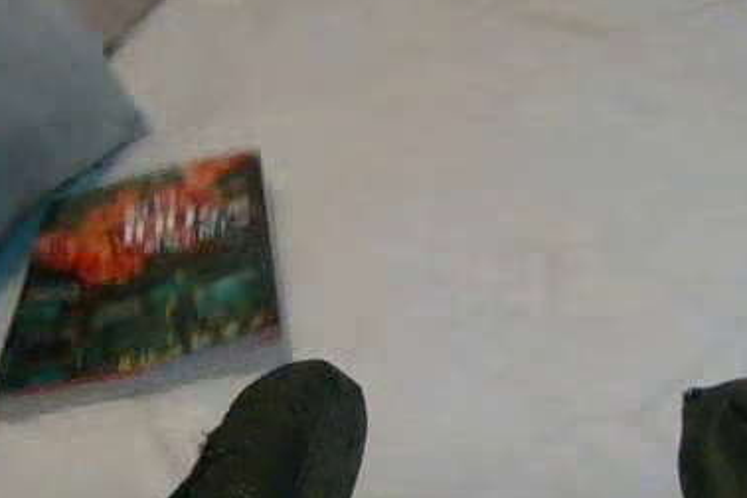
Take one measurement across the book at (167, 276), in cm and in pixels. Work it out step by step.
Real size ≈ 14.1 cm
Endpoints: (13, 312), (271, 252)
Size in the image = sqrt((271 - 13)^2 + (312 - 252)^2) = 265 px
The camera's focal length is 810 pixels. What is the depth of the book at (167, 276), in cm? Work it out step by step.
Depth = focal length * real size / size in the image = 810 * 14.1 / 265 = 43.1 cm
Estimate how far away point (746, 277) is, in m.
0.434
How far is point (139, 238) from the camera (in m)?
0.478
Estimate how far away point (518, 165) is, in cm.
54.3
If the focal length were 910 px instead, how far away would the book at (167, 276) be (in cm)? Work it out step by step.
Depth = focal length * real size / size in the image = 910 * 14.1 / 265 = 48.4 cm
